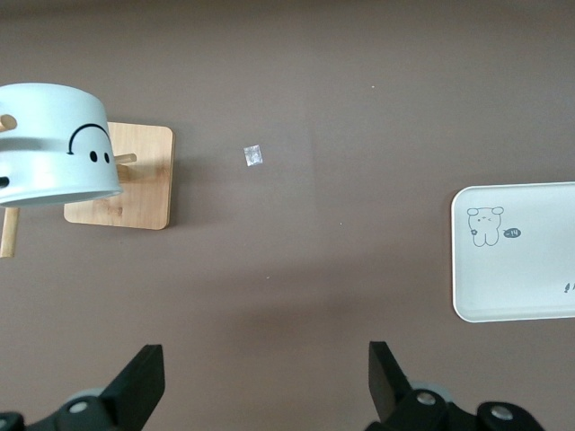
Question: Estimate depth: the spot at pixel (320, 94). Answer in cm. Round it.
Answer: The spot at pixel (320, 94) sits about 54 centimetres away.

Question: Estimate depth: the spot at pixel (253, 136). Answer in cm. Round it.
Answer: The spot at pixel (253, 136) sits about 54 centimetres away.

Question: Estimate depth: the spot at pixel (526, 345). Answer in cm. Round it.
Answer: The spot at pixel (526, 345) sits about 57 centimetres away.

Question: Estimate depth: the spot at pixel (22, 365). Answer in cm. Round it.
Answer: The spot at pixel (22, 365) sits about 56 centimetres away.

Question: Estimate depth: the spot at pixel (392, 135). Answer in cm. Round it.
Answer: The spot at pixel (392, 135) sits about 55 centimetres away.

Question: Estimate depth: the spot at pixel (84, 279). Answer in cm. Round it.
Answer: The spot at pixel (84, 279) sits about 55 centimetres away.

